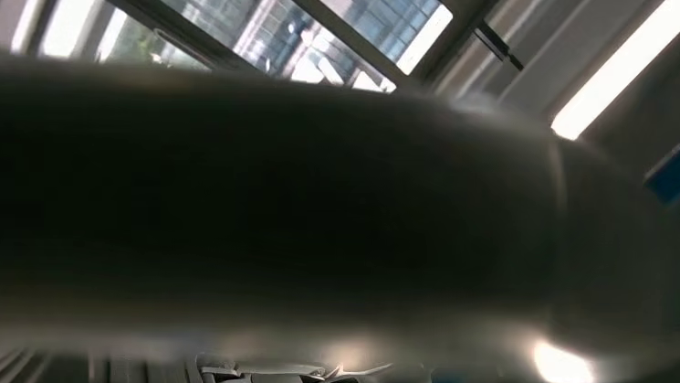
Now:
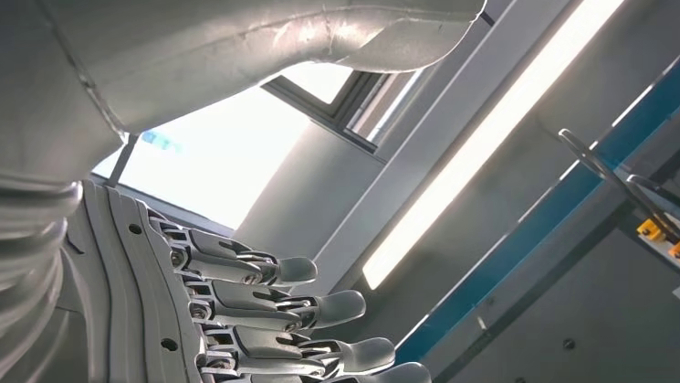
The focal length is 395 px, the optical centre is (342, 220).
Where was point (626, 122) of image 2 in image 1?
[660, 176]
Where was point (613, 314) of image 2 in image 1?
[643, 374]
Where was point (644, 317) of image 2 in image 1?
[678, 380]
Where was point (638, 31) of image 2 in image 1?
[671, 83]
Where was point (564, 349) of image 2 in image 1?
out of view
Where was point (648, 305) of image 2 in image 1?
out of view
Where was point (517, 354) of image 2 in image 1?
out of view
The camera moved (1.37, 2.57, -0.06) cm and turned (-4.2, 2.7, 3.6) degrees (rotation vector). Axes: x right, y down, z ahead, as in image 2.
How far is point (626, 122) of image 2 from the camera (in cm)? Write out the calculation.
Match in image 1: (660, 176)
Lens distortion: small
Corrected for the turn = (660, 176) rotated by (4.2, -2.7, -3.6) degrees = (630, 130)
Disparity in y = 130 − 122 = 8 px, too small to triangulate
Depth ≈ 138.7 cm
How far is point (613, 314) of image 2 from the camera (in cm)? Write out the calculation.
Match in image 1: (643, 374)
Lens distortion: small
Corrected for the turn = (643, 374) rotated by (4.2, -2.7, -3.6) degrees = (616, 320)
Disparity in y = 320 − 314 = 6 px, too small to triangulate
Depth ≈ 194.3 cm
